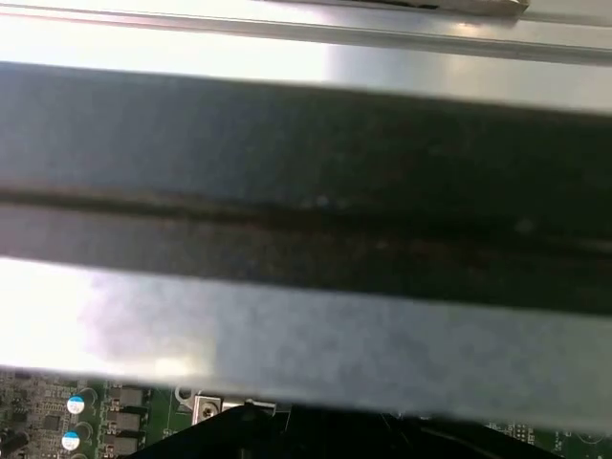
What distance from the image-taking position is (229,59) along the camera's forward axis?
210mm

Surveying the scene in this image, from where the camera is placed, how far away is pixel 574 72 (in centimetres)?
20.4

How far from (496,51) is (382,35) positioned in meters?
0.064

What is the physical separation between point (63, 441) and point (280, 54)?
21.5cm

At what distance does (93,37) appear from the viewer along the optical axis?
21.2 cm

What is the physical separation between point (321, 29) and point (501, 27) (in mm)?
99

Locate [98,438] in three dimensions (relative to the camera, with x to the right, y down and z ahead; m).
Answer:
(-0.093, 0.092, 0.169)

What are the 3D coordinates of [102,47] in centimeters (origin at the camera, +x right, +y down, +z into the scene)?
(-11.4, -10.6, 21.2)

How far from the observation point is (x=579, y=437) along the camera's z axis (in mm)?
166

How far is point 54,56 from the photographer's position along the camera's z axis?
0.699 feet

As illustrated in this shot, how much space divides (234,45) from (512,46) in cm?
15.3

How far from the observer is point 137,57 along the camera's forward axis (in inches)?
8.35

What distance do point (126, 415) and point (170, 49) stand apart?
7.44 inches

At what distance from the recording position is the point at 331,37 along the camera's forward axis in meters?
0.209

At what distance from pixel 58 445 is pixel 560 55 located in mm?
319

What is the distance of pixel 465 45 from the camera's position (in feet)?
0.679

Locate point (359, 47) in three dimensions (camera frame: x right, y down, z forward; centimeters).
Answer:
(3.0, -10.4, 20.9)

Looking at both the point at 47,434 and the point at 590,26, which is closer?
the point at 47,434

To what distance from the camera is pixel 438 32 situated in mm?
207
